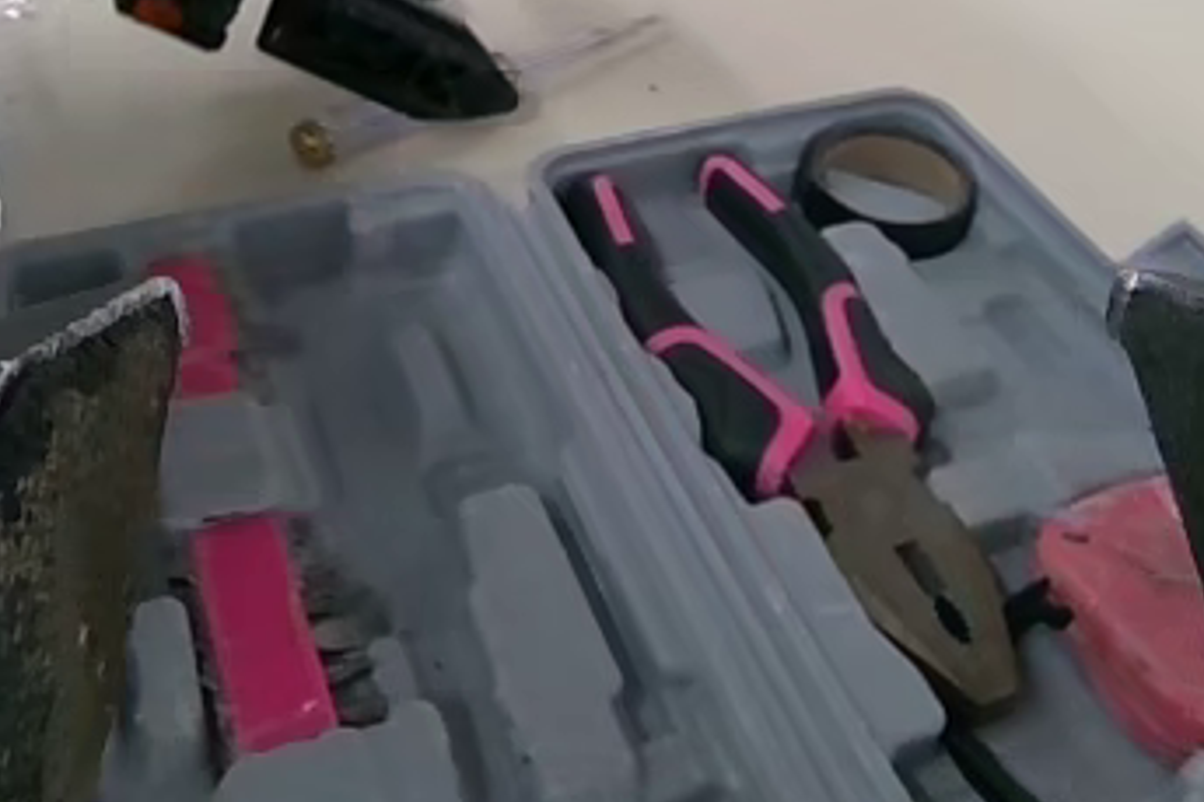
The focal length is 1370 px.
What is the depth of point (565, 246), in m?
0.307
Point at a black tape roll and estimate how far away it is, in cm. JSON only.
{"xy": [873, 152], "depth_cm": 34.0}
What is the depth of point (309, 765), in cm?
21.5
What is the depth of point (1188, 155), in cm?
37.8
